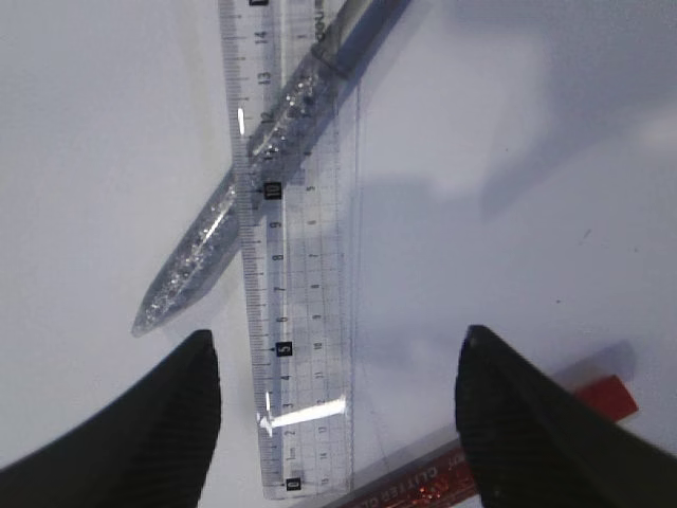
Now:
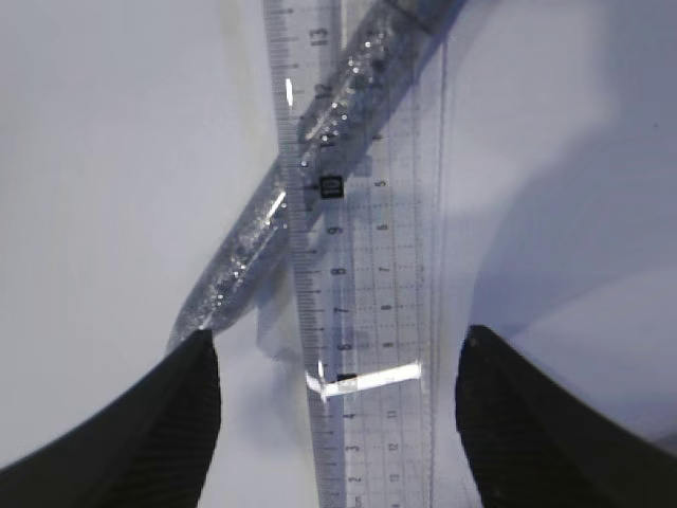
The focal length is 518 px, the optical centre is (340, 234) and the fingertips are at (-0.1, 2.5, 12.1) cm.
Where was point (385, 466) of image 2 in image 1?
[316, 446]
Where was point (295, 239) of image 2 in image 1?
[244, 232]
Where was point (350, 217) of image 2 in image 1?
[287, 214]
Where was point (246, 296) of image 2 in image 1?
[203, 280]
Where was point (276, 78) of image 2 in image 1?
[231, 107]
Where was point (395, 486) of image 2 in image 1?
[323, 463]
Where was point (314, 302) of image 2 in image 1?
[258, 282]
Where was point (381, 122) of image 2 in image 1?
[311, 142]
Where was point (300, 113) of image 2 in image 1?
[249, 134]
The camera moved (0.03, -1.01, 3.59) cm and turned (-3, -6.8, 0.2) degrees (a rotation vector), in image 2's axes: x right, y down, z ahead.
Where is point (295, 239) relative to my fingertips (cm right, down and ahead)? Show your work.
In image 1: (244, 232)
Lens distortion: small
Corrected for the turn = (244, 232) rotated by (3, 6.8, -0.2) degrees = (306, 205)
Shift in y = 205 - 239 = -34 px
Pixels from centre = 205 - 234 = -29 px
Depth = (focal length * move down - pixels from centre * move ahead) / shift = (518 * (-1.01) - (-29) * 3.59) / (-34) = (-523.18 - (-104.11)) / (-34) = -419.07 / (-34) = 12.3 cm
Right of the camera = (x - centre x) * depth / focal length = (295 - 340) * 12.3 / 518 = -1.1 cm
Down from the camera = (y - centre y) * depth / focal length = (239 - 234) * 12.3 / 518 = 0.1 cm
Offset = (right, down, depth) - fingertips = (-1.1, 0.1, 12.3) - (-0.1, 2.5, 12.1) = (-1.0, -2.4, 0.2) cm
Is that point where the fingertips would close? no
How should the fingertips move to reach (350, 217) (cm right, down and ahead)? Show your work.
In image 1: (287, 214)
Lens distortion: small
Corrected for the turn = (287, 214) rotated by (3, 6.8, -0.2) degrees = (348, 187)
Shift in y = 187 - 217 = -30 px
Pixels from centre = 187 - 234 = -47 px
Depth = (focal length * move down - pixels from centre * move ahead) / shift = (518 * (-1.01) - (-47) * 3.59) / (-30) = (-523.18 - (-168.73)) / (-30) = -354.45 / (-30) = 11.8 cm
Right of the camera = (x - centre x) * depth / focal length = (350 - 340) * 11.8 / 518 = 0.2 cm
Down from the camera = (y - centre y) * depth / focal length = (217 - 234) * 11.8 / 518 = -0.4 cm
Offset = (right, down, depth) - fingertips = (0.2, -0.4, 11.8) - (-0.1, 2.5, 12.1) = (0.3, -2.9, -0.3) cm
Is that point where the fingertips would close? no
